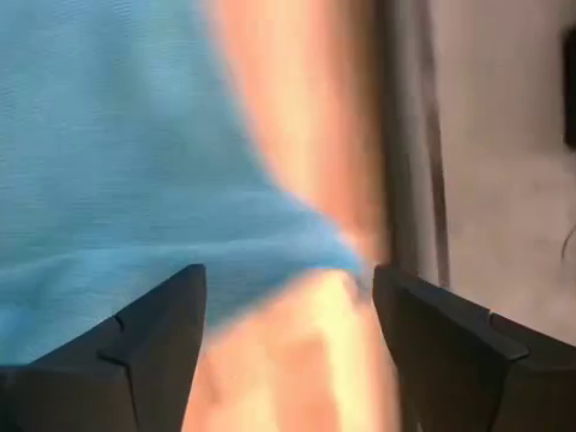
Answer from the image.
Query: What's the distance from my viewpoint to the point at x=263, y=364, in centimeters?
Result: Maybe 21.6 centimeters.
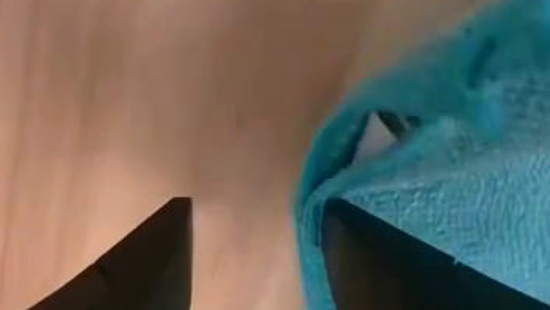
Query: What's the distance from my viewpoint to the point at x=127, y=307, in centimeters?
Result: Maybe 6.0 centimeters.
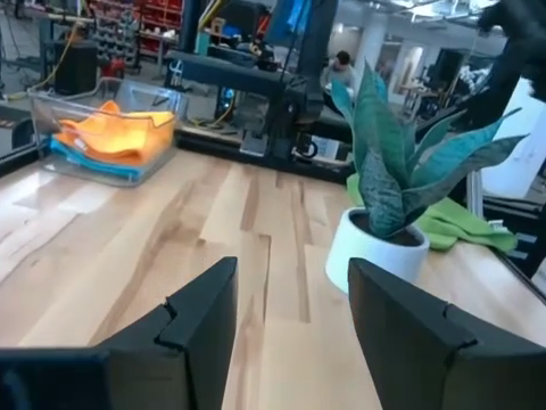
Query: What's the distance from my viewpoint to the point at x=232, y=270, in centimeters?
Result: Maybe 9.6 centimeters.
